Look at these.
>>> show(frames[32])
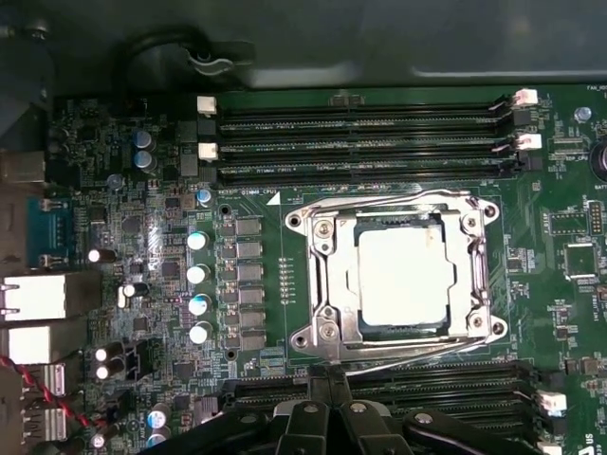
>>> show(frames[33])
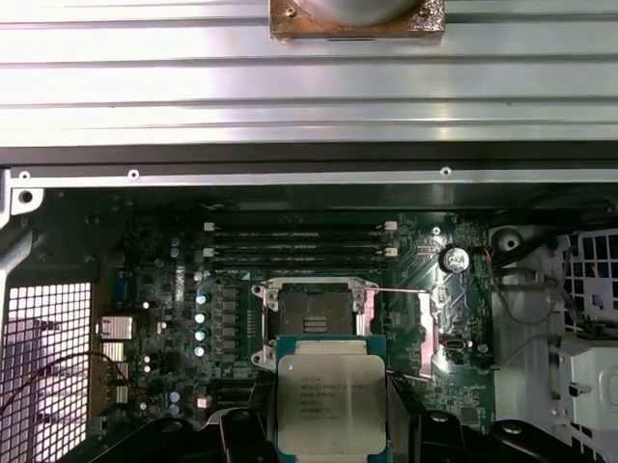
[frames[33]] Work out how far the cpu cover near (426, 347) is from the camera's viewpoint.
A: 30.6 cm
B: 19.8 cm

A

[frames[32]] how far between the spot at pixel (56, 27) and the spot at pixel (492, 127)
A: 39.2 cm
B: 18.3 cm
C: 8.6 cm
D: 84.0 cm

B

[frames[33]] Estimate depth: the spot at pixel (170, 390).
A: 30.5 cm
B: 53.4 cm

A

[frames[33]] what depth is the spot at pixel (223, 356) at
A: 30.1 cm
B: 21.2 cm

A

